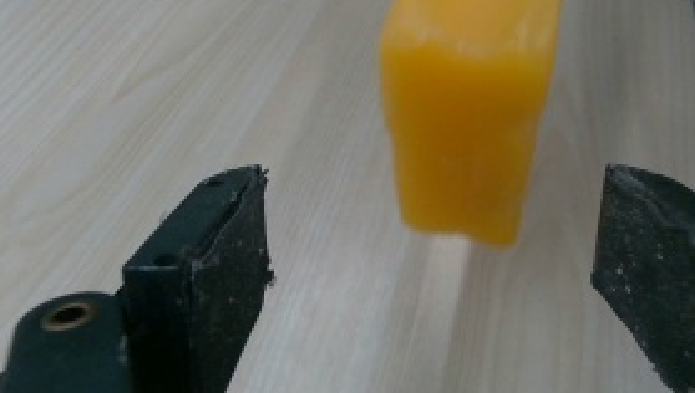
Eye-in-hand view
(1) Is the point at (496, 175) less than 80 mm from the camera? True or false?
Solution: false
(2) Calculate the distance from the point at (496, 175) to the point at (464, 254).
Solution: approximately 79 mm
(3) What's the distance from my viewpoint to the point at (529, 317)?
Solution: approximately 175 mm
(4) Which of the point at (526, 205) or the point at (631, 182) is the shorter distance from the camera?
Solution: the point at (631, 182)
